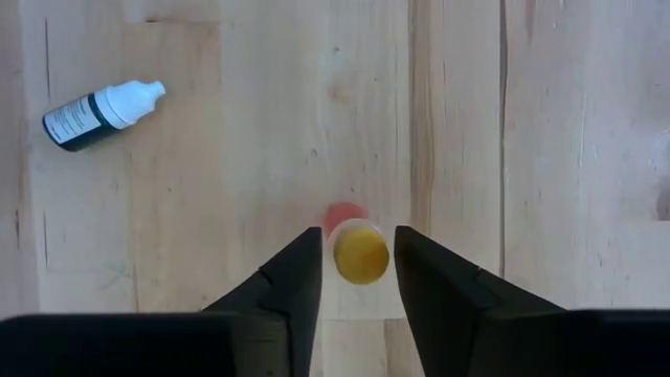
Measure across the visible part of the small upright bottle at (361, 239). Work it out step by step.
Actual size ~ 1.6 cm
Opposite edges: (331, 251), (380, 232)
Size in the image = sqrt((380 - 331)**2 + (251 - 232)**2) = 53 px
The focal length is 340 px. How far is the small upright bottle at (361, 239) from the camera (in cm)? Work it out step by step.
Depth = focal length * actual size / size in the image = 340 * 1.6 / 53 = 10.3 cm
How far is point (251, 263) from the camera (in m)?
0.163
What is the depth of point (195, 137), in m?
0.159
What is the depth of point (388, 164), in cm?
16.3
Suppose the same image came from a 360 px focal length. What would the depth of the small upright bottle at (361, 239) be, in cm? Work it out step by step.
Depth = focal length * actual size / size in the image = 360 * 1.6 / 53 = 10.9 cm
